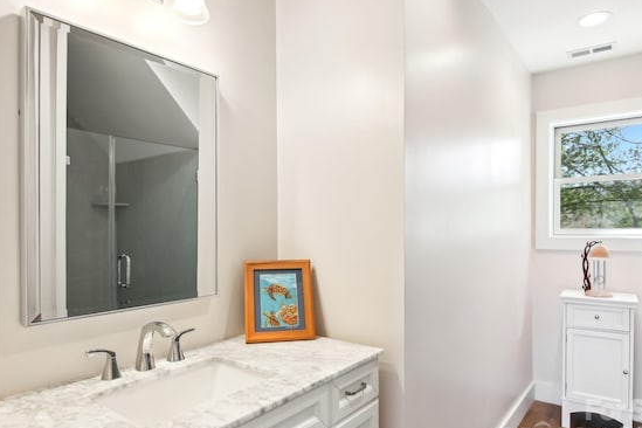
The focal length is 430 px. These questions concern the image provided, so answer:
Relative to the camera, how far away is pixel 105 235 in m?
1.34

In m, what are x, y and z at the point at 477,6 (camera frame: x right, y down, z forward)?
(0.83, -1.10, 2.24)

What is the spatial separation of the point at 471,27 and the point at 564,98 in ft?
4.70

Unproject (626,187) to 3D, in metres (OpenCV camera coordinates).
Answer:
(2.21, -0.19, 3.03)

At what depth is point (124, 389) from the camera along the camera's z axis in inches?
48.7

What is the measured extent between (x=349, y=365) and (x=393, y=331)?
0.27m

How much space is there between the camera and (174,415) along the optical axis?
51.3 inches

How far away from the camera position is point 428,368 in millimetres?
1706

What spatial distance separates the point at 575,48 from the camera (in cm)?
281

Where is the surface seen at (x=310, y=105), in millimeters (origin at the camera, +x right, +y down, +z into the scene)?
(-44, -469, 1855)

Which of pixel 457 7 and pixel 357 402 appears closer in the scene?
pixel 357 402

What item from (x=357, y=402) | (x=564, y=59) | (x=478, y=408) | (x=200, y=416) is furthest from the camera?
(x=564, y=59)

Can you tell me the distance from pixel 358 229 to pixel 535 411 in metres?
2.37

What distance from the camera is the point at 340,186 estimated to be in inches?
68.7

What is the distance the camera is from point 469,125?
2120 mm

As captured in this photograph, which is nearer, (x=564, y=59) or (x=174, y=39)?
(x=174, y=39)

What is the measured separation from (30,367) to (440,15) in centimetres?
193

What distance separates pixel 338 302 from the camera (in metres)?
1.75

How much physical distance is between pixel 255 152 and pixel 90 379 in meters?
1.04

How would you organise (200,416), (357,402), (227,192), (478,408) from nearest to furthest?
(200,416) < (357,402) < (227,192) < (478,408)

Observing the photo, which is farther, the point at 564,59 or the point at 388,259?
the point at 564,59

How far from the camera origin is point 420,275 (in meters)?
1.64

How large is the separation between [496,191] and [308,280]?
1343 millimetres
